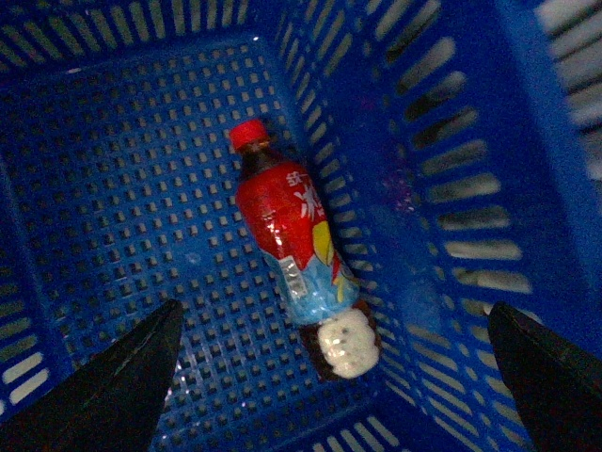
To be in line with the blue plastic basket at (151, 209), the fingertips should slide 14.2 centimetres to the left.
The remaining forward travel before the fingers are even with the blue plastic basket at (151, 209) is 22.2 centimetres.
